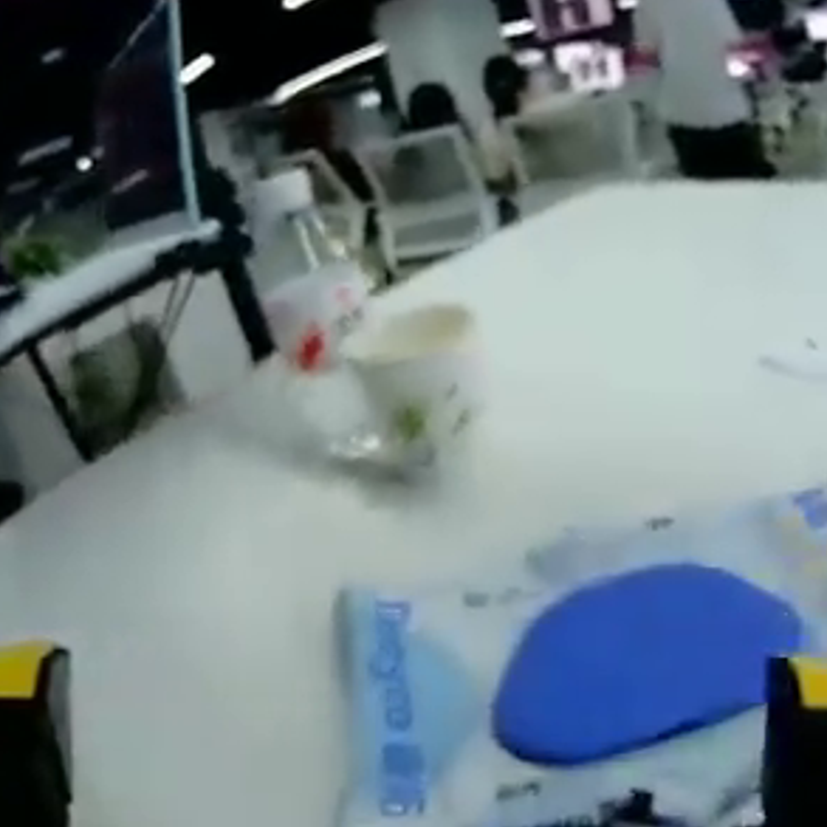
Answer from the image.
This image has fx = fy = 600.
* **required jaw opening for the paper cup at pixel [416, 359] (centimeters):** 5.7
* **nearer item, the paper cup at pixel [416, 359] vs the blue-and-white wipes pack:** blue-and-white wipes pack
